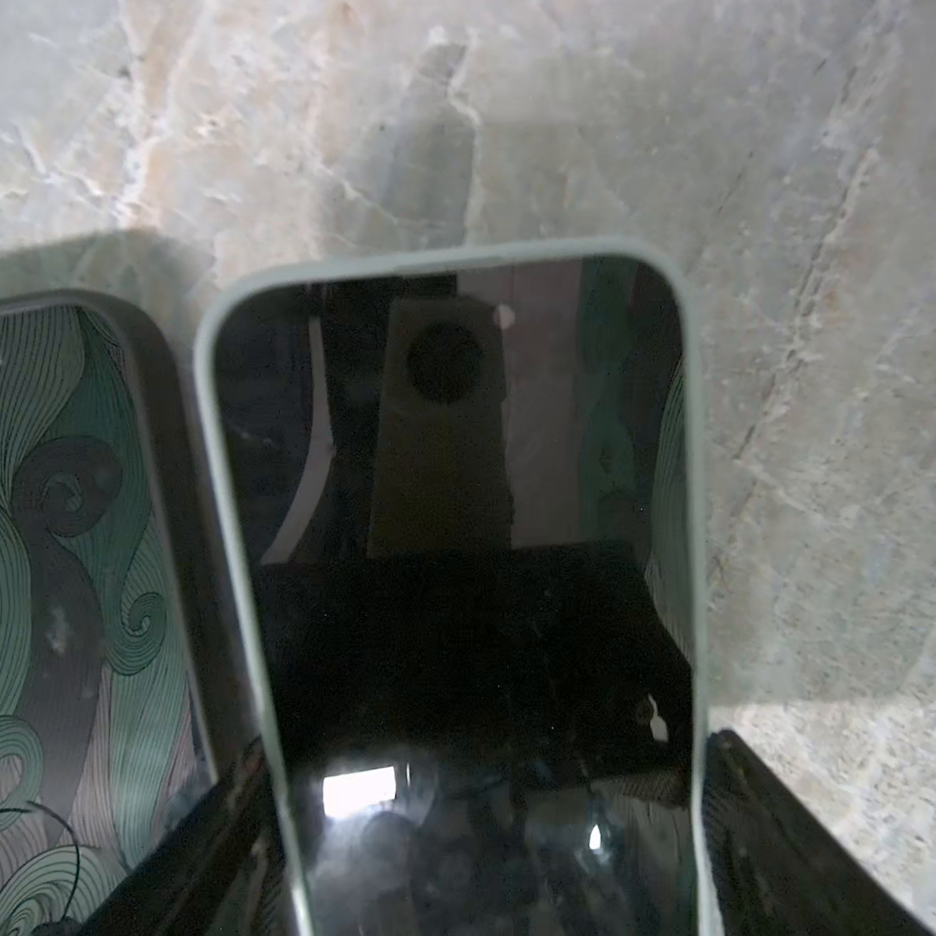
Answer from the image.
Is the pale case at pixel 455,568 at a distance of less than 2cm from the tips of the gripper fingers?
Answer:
No
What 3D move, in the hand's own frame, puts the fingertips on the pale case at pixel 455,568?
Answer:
Left 0.5cm, up 3.3cm and forward 1.0cm
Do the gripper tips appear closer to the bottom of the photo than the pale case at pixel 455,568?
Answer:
Yes
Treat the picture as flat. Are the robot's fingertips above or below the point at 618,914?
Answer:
Above
